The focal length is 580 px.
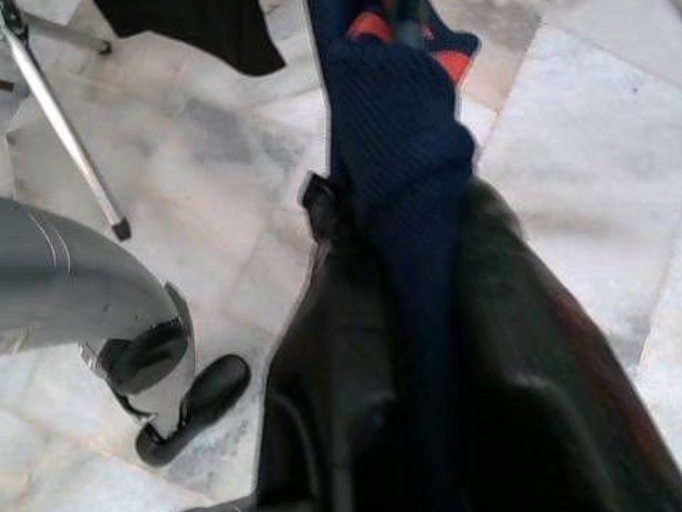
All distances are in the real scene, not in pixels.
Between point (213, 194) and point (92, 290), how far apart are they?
1.919 ft

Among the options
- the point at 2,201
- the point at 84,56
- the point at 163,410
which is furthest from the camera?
the point at 84,56

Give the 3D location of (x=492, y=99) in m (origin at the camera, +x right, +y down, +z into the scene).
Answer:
(0.258, -0.265, 0.956)

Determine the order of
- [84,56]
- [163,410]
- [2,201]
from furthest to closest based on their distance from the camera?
[84,56], [163,410], [2,201]

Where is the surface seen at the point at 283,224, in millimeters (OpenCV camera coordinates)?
(-91, -50, 915)

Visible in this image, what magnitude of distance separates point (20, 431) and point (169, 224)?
377 mm

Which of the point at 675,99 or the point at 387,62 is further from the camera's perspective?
the point at 675,99

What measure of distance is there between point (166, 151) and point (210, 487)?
1.805ft

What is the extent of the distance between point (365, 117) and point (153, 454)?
0.796 m

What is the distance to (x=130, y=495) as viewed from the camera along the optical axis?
80.4cm

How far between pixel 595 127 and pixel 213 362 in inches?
27.51

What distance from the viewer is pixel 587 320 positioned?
6.2cm

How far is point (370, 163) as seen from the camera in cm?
6.8

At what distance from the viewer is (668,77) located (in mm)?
925

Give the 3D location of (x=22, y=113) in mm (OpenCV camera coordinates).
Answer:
(-612, -274, 1085)

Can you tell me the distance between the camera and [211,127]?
3.279 ft

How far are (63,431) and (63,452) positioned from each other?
30mm

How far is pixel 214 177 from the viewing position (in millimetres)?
959

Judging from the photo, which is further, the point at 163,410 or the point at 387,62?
the point at 163,410

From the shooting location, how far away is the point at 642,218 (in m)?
0.848

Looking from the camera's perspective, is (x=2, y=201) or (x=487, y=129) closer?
(x=2, y=201)

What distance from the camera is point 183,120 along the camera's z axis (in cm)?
101.6

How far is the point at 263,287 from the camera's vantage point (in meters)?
0.882
